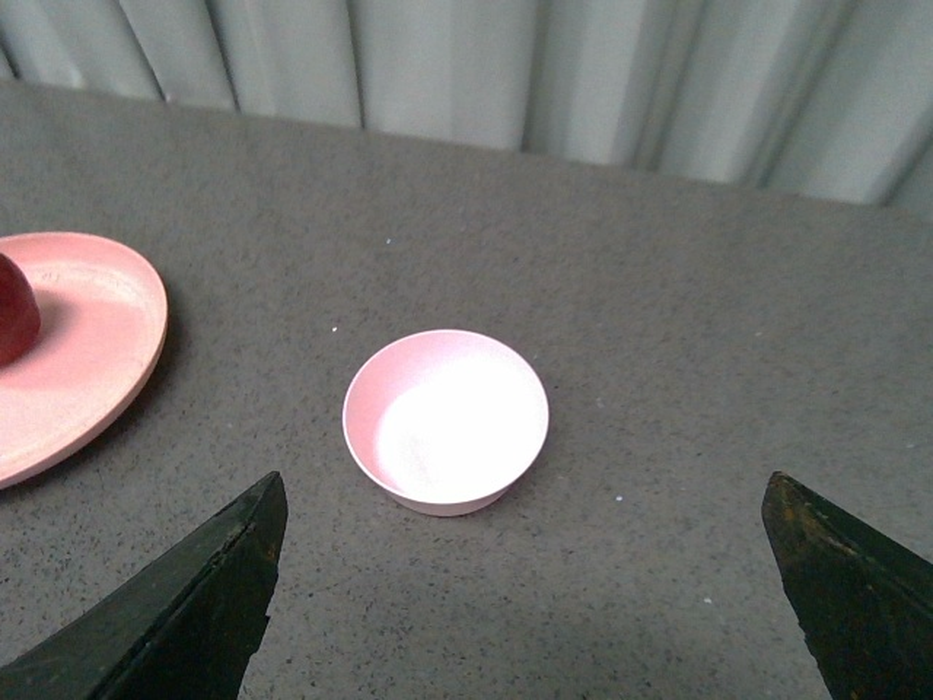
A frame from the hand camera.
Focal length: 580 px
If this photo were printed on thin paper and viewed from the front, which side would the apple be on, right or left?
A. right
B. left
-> B
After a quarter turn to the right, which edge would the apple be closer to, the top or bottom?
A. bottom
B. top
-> B
